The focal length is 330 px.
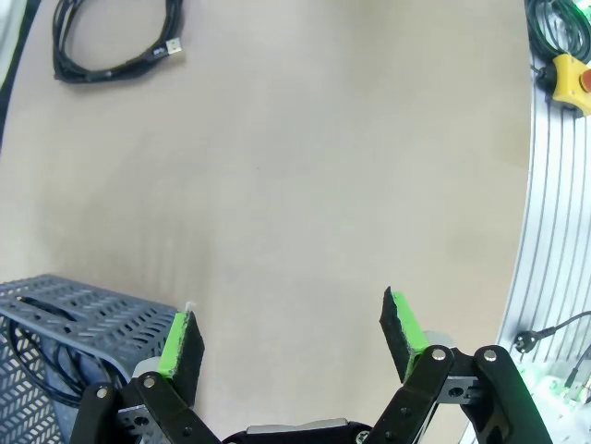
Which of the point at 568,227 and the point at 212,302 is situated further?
the point at 568,227

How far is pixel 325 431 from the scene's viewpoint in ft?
0.244

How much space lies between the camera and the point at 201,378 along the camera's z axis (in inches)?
11.82

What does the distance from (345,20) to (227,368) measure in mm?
343

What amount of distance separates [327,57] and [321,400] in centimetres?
31.8

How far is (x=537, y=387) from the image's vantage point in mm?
399

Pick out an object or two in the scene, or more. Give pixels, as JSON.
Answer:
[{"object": "cable", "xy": [28, 351]}]

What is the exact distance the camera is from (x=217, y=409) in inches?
11.88

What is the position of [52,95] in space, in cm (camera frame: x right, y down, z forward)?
(-27.4, -14.7, 28.4)

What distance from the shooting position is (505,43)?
256mm

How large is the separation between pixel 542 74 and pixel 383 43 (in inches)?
12.54

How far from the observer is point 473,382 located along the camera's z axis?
0.286 ft

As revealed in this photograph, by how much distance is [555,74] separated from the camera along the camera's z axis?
0.360 metres

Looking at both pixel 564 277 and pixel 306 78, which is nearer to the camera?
pixel 306 78

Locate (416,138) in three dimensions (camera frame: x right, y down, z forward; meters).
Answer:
(0.104, -0.077, 0.271)

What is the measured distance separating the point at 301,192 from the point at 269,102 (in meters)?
0.083

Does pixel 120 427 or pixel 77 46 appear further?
pixel 77 46

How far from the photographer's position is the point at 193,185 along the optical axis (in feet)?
0.931
